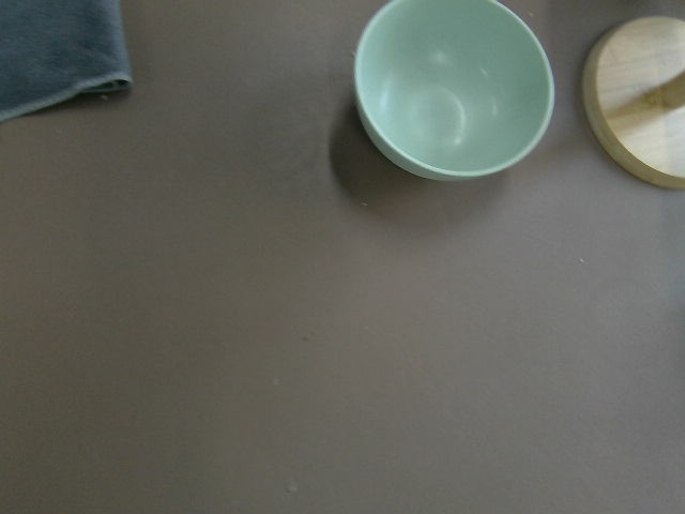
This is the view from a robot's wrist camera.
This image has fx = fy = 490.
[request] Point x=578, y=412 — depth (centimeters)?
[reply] around 34.5 centimeters
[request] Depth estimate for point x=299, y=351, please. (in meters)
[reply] around 0.326 meters
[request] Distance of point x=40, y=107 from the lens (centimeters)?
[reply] around 32.8 centimeters
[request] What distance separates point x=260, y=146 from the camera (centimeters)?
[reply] around 35.0 centimeters
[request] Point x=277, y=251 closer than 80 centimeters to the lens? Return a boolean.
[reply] true
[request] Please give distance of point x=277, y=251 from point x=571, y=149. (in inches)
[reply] around 9.5 inches
